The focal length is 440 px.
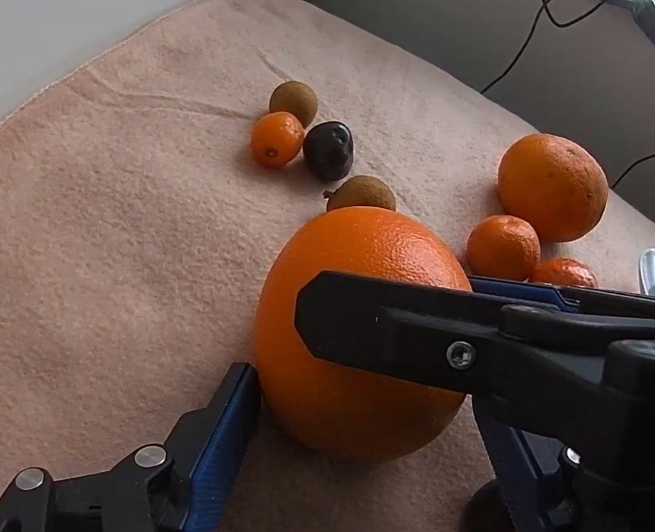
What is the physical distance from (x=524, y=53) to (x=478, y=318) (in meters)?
0.478

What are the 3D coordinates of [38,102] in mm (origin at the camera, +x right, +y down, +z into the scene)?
(-124, -67, 147)

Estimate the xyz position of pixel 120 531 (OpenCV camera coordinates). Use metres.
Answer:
(-0.035, 0.043, 0.056)

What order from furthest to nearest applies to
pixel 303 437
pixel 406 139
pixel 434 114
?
pixel 434 114 → pixel 406 139 → pixel 303 437

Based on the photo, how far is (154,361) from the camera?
12.2 cm

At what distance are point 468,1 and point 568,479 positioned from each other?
49.1 cm

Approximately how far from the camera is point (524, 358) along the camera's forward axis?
59 millimetres

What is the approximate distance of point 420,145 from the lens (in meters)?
0.257

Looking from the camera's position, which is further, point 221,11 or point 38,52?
point 221,11

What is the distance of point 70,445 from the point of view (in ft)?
0.317

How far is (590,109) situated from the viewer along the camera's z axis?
0.445m

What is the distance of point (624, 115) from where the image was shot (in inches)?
17.08

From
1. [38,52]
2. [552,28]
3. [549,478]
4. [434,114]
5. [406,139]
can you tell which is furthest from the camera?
[552,28]

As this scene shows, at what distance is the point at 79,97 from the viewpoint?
163 mm

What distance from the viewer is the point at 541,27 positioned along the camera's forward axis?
0.399m

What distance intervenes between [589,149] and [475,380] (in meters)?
0.545

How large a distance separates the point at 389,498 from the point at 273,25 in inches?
11.58

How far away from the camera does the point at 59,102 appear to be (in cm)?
15.5

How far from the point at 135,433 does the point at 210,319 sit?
4.5 cm

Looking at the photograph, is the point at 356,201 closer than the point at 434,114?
Yes

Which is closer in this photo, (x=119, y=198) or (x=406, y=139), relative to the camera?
(x=119, y=198)

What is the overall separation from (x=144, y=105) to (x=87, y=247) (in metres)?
0.084

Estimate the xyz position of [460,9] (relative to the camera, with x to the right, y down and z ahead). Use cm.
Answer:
(14.4, -28.9, 41.5)
